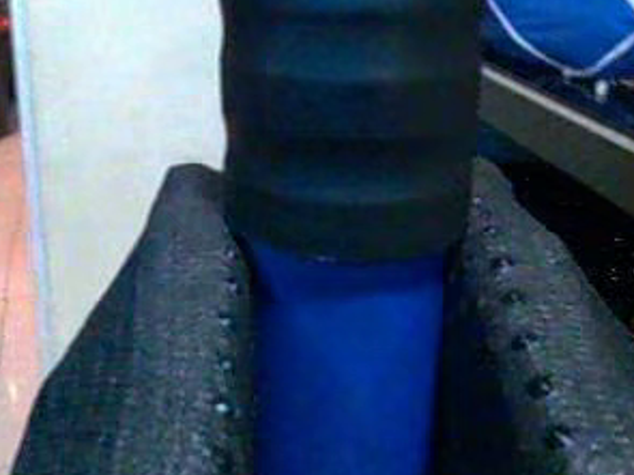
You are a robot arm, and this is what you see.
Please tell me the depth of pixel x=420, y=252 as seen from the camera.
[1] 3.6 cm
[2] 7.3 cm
2
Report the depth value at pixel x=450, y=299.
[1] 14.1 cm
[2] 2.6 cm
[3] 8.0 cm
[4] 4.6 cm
3
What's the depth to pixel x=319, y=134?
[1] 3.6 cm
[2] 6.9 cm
2
